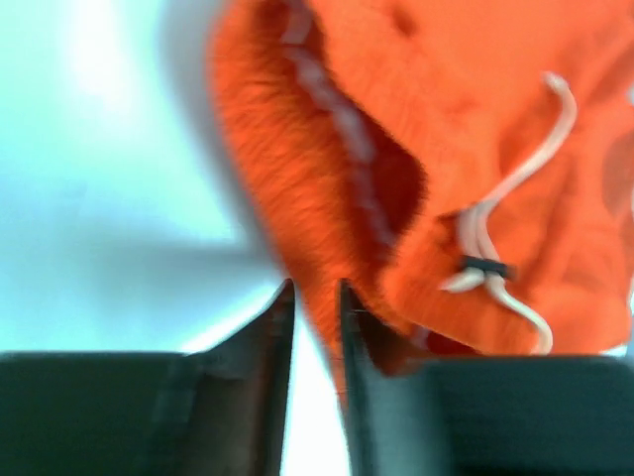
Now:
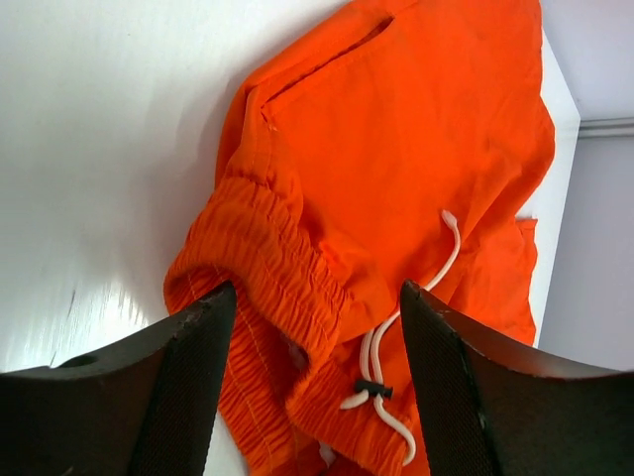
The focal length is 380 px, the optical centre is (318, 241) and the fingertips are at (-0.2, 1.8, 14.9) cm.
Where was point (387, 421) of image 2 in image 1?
[512, 306]
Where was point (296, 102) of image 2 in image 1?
out of view
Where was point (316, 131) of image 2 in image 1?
out of view
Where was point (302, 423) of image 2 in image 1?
[404, 308]
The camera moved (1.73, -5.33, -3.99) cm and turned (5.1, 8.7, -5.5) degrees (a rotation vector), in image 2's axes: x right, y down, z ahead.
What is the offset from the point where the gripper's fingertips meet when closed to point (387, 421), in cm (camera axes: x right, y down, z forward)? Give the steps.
Same point in image 1: (512, 306)
Lens distortion: small
Corrected for the turn = (512, 306) rotated by (-5.1, -8.7, 5.5) degrees = (439, 351)
Disparity in y = 351 - 421 = -70 px
Pixels from centre = 351 - 241 = 110 px
Depth = (focal length * move down - pixels from centre * move ahead) / disparity = (380 * (-5.33) - 110 * (-3.99)) / (-70) = (-2025.4 - (-438.9)) / (-70) = -1586.5 / (-70) = 22.7 cm
Right of the camera ≈ 4.2 cm
Down from the camera ≈ 10.9 cm
Offset = (right, down, depth) - fingertips = (4.2, 10.9, 22.7) - (-0.2, 1.8, 14.9) = (4.4, 9.1, 7.8) cm
Between the fingers? no
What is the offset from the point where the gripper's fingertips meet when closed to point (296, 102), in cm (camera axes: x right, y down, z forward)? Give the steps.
Same point in image 1: out of view, so can't triangulate
Estimated depth ≈ 19.9 cm
Right of the camera = (x - centre x) * depth / focal length = (296 - 318) * 19.9 / 380 = -1.2 cm
Down from the camera = (y - centre y) * depth / focal length = (102 - 241) * 19.9 / 380 = -7.3 cm
Offset = (right, down, depth) - fingertips = (-1.2, -7.3, 19.9) - (-0.2, 1.8, 14.9) = (-1.0, -9.1, 5.0) cm
Between the fingers? no
